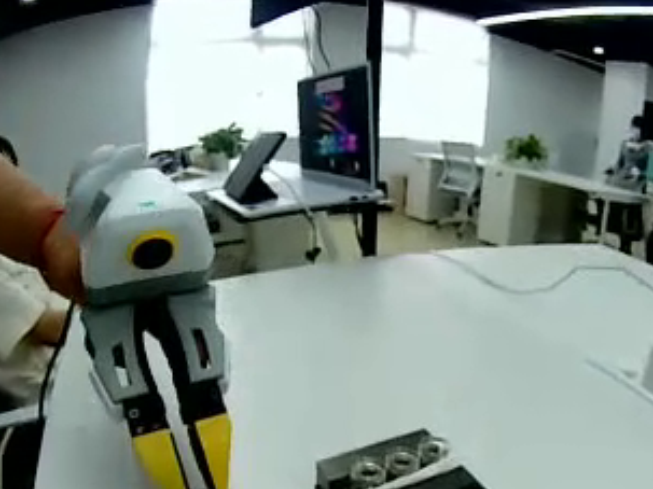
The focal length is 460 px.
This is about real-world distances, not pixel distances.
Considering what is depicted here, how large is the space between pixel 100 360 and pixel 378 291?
18.19 inches

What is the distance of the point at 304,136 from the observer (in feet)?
3.398

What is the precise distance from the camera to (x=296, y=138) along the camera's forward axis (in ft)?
14.159

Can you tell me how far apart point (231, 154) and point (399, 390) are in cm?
276.9

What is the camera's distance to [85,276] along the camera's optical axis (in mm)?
226

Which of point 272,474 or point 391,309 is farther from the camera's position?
point 391,309

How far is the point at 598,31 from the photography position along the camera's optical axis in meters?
4.002

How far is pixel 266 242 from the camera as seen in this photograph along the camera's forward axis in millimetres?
2811

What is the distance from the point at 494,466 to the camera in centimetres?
29.2

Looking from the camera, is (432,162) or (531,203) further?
(432,162)

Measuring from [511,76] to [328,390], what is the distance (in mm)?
5309

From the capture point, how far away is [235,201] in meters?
0.838

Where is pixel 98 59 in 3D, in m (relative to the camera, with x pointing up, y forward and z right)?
(1.829, 3.586, -2.055)

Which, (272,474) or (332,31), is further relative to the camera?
(332,31)

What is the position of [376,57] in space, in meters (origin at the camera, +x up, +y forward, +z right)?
(0.395, 0.893, 0.088)

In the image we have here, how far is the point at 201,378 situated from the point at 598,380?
397 millimetres

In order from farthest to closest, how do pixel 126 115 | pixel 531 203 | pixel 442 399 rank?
1. pixel 126 115
2. pixel 531 203
3. pixel 442 399

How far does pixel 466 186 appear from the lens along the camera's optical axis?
12.650 ft

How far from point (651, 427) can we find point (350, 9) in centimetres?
469.6

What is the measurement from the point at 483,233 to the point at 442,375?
11.299ft

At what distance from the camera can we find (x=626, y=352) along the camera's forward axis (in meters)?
0.467

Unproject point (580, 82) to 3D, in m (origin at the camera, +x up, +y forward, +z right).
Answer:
(2.359, 5.126, 3.125)

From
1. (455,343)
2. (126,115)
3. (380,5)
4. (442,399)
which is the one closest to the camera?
(442,399)
